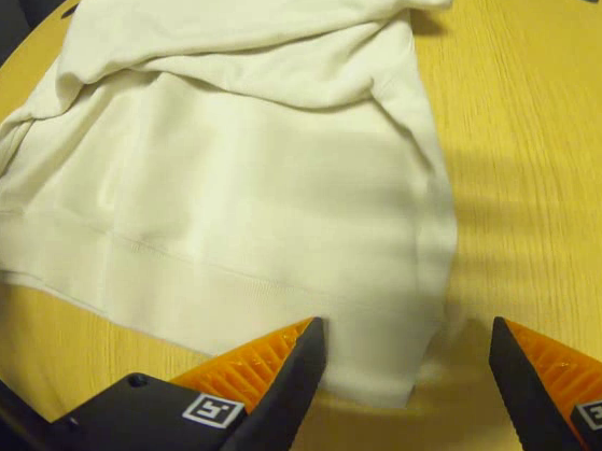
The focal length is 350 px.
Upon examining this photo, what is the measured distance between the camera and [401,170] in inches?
6.95

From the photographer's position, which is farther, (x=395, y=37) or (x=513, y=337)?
(x=395, y=37)

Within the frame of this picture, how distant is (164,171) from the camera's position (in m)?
0.190

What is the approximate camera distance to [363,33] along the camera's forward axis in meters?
0.209

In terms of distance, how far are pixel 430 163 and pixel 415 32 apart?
16.1 cm

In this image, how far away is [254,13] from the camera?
24.0 centimetres

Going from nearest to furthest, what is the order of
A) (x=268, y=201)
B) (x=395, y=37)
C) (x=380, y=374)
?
(x=380, y=374), (x=268, y=201), (x=395, y=37)

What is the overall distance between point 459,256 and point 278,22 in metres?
0.226

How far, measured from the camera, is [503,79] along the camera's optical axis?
8.00 inches

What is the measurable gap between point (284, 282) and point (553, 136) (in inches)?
7.80

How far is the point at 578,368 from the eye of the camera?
8.1 centimetres

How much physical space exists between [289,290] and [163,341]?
80 mm

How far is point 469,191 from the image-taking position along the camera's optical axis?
174 millimetres

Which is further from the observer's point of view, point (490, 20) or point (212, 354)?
point (490, 20)

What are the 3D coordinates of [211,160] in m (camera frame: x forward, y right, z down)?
(0.195, -0.053, -0.040)

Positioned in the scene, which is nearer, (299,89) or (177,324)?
(177,324)

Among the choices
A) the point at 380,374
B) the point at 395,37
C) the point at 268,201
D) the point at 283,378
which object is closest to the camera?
the point at 283,378

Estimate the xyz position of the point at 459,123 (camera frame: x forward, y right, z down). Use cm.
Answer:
(19.3, 9.8, -7.4)

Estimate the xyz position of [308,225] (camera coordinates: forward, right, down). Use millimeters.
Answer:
(173, 4, 0)

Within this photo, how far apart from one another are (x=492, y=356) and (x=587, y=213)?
0.384ft

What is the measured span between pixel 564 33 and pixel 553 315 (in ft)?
1.019

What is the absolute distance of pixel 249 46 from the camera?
21.2 cm

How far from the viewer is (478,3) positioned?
0.250m
